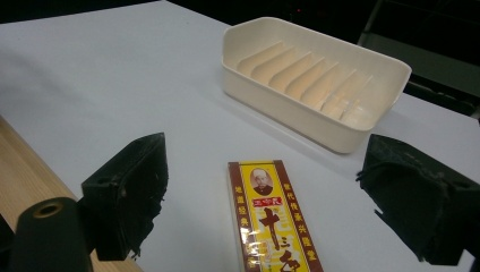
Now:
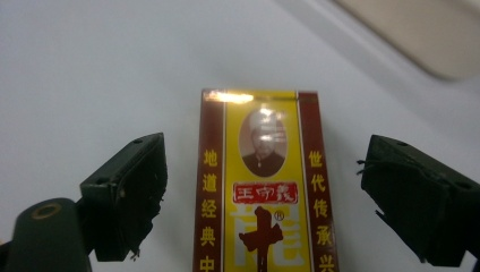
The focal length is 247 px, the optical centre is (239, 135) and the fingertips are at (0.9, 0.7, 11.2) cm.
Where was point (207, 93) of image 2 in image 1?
[230, 163]
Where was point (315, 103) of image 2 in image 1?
[281, 164]
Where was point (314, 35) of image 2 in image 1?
[274, 138]
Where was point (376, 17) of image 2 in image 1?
[302, 129]
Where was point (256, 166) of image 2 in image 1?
[260, 191]
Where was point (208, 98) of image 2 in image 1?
[231, 165]
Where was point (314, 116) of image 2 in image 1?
[282, 169]
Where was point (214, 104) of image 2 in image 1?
[235, 167]
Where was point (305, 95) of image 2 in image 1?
[276, 161]
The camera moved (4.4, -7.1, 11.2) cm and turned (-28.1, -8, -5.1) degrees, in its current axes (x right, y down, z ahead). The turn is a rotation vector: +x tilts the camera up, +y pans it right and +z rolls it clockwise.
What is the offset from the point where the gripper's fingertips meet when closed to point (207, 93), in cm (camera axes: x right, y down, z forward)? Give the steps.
Match in image 1: (230, 163)
Lens distortion: small
Corrected for the turn = (230, 163) rotated by (28.1, 8, 5.1) degrees = (269, 37)
Parallax in x = 269 − 207 = 62 px
Pixels from centre = 269 − 239 = 30 px
Depth = (focal length × move right − pixels from centre × move ahead) / parallax = (247 × 4.4 − 30 × 11.2) / 62 = (1086.8 − 336) / 62 = 750.8 / 62 = 12.1 cm
Right of the camera = (x − centre x) × depth / focal length = (207 − 239) × 12.1 / 247 = -1.6 cm
Down from the camera = (y − centre y) × depth / focal length = (93 − 135) × 12.1 / 247 = -2.1 cm
Offset = (right, down, depth) − fingertips = (-1.6, -2.1, 12.1) − (0.9, 0.7, 11.2) = (-2.5, -2.8, 0.9) cm
Between the fingers? no
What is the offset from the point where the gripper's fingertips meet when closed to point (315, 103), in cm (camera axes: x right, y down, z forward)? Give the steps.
Match in image 1: (281, 164)
Lens distortion: small
Corrected for the turn = (281, 164) rotated by (28.1, 8, 5.1) degrees = (325, 43)
Parallax in y = 43 − 103 = -60 px
Pixels from centre = 43 − 135 = -92 px
Depth = (focal length × move down − pixels from centre × move ahead) / parallax = (247 × (-7.1) − (-92) × 11.2) / (-60) = (-1753.7 − (-1030.4)) / (-60) = -723.3 / (-60) = 12.1 cm
Right of the camera = (x − centre x) × depth / focal length = (315 − 239) × 12.1 / 247 = 3.7 cm
Down from the camera = (y − centre y) × depth / focal length = (103 − 135) × 12.1 / 247 = -1.6 cm
Offset = (right, down, depth) − fingertips = (3.7, -1.6, 12.1) − (0.9, 0.7, 11.2) = (2.8, -2.3, 0.9) cm
Between the fingers? no
